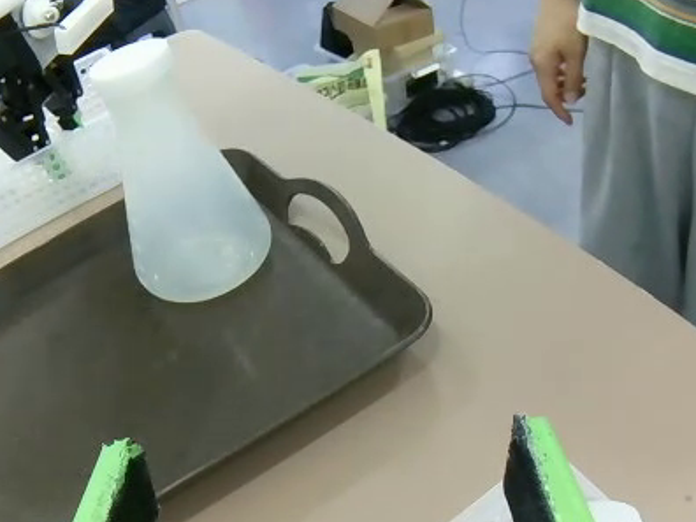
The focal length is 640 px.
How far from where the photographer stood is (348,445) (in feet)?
1.119

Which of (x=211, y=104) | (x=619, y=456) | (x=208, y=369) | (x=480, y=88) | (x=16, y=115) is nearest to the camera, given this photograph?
(x=619, y=456)

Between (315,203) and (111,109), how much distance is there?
175 mm

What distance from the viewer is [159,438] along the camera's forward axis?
0.360 metres

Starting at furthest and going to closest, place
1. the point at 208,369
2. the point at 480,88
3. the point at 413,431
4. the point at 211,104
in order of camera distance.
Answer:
the point at 480,88, the point at 211,104, the point at 208,369, the point at 413,431

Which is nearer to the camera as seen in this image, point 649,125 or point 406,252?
point 406,252

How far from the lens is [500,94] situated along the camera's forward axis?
7.598 ft

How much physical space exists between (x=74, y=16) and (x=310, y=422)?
0.369m

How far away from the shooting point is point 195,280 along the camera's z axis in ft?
1.392

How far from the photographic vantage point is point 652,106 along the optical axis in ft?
1.887

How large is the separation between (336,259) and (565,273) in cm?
15.8

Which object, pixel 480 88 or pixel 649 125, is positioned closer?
pixel 649 125

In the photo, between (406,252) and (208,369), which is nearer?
(208,369)

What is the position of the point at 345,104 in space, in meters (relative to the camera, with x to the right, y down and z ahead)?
(-0.006, -0.497, 1.986)

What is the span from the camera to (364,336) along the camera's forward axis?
0.395 metres

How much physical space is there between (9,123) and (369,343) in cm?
37.5

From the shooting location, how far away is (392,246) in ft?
1.498

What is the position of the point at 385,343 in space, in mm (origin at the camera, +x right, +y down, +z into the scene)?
(23, 50, 387)

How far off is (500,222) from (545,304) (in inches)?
3.44

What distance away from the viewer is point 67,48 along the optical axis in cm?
45.9

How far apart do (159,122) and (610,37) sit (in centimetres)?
44.5

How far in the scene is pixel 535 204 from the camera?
1.820m

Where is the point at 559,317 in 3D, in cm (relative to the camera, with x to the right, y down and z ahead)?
(13.2, 3.4, 38.1)
